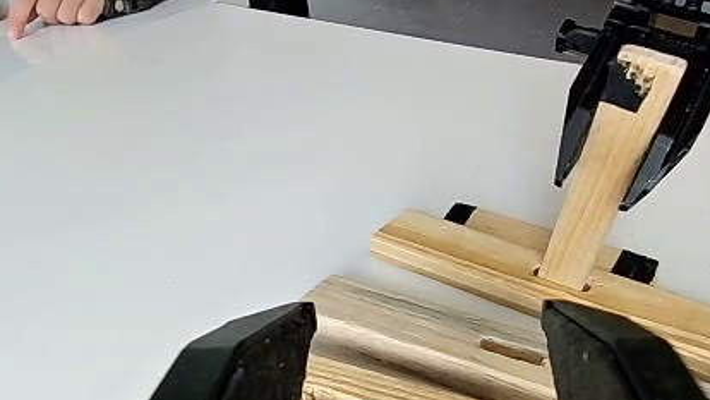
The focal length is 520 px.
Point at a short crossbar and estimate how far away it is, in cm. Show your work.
Location: (595, 179)
Edges: (557, 283), (656, 53)
Apparent span = √((656 − 557)² + (283 − 53)²) = 250 px
Physical span ≈ 11.7 cm
Distance = focal length × physical span / apparent span = 520 × 11.7 / 250 = 24.3 cm
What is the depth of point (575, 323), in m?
0.085
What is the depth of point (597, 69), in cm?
23.6
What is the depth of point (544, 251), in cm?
30.0
